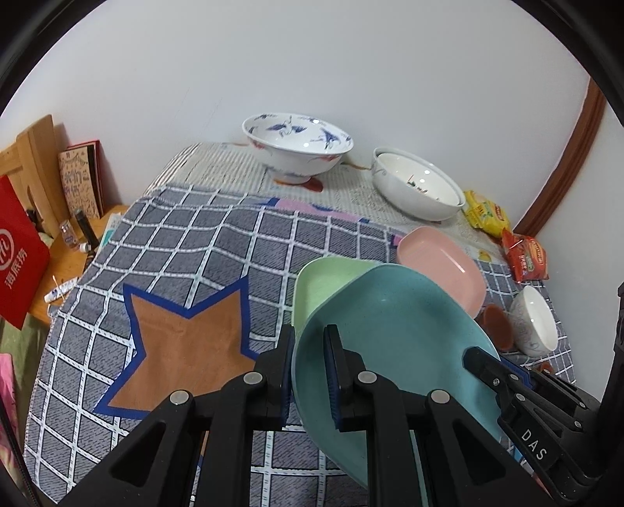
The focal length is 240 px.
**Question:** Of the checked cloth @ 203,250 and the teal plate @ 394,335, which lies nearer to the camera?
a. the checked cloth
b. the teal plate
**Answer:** b

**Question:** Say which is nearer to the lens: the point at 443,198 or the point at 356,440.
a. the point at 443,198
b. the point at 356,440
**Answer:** b

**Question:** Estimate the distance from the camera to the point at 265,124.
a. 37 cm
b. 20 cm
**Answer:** a

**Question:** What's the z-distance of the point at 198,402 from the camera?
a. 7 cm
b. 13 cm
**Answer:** a

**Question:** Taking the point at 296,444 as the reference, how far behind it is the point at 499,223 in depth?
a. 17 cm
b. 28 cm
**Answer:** b

